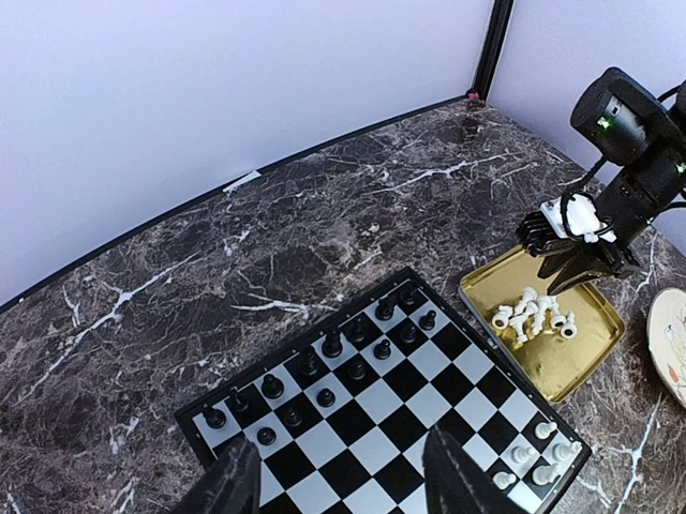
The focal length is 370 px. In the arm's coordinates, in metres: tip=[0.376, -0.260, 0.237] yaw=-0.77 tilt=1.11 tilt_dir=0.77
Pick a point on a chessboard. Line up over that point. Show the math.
Chessboard: pixel (339, 409)
Spot straight below the gripper: (324, 493)
Error right in the picture ≈ 0.012 m
Error up in the picture ≈ 0.073 m
Picture right, in the arm's axes = (cos(yaw), sin(yaw)) = (cos(-0.77), sin(-0.77)) = (0.718, -0.696)
Picture up, in the arm's axes = (-sin(yaw), cos(yaw)) = (0.696, 0.718)
Move = error right × picture right + error up × picture up = 0.012 × (0.718, -0.696) + 0.073 × (0.696, 0.718) = (0.059, 0.044) m
Target = tip + move = (0.376, -0.260) + (0.059, 0.044) = (0.435, -0.216) m
Distance to move = √(0.059² + 0.044²) = 0.074 m
Already lined up (within 0.02 m)? 0.074 ≥ 0.02, so no
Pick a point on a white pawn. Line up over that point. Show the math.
White pawn: pixel (543, 428)
Spot straight below the gripper: (324, 493)
Error right in the picture ≈ 0.200 m
Error up in the picture ≈ 0.038 m
Picture right, in the arm's axes = (cos(yaw), sin(yaw)) = (cos(-0.77), sin(-0.77)) = (0.718, -0.696)
Picture up, in the arm's axes = (-sin(yaw), cos(yaw)) = (0.696, 0.718)
Move = error right × picture right + error up × picture up = 0.200 × (0.718, -0.696) + 0.038 × (0.696, 0.718) = (0.170, -0.112) m
Target = tip + move = (0.376, -0.260) + (0.170, -0.112) = (0.546, -0.372) m
Distance to move = √(0.170² + (-0.112)²) = 0.204 m
Already lined up (within 0.02 m)? 0.204 ≥ 0.02, so no
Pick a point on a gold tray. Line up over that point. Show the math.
Gold tray: pixel (555, 363)
Spot straight below the gripper: (324, 493)
Error right in the picture ≈ 0.249 m
Error up in the picture ≈ 0.110 m
Picture right, in the arm's axes = (cos(yaw), sin(yaw)) = (cos(-0.77), sin(-0.77)) = (0.718, -0.696)
Picture up, in the arm's axes = (-sin(yaw), cos(yaw)) = (0.696, 0.718)
Move = error right × picture right + error up × picture up = 0.249 × (0.718, -0.696) + 0.110 × (0.696, 0.718) = (0.255, -0.094) m
Target = tip + move = (0.376, -0.260) + (0.255, -0.094) = (0.631, -0.354) m
Distance to move = √(0.255² + (-0.094)²) = 0.272 m
Already lined up (within 0.02 m)? 0.272 ≥ 0.02, so no
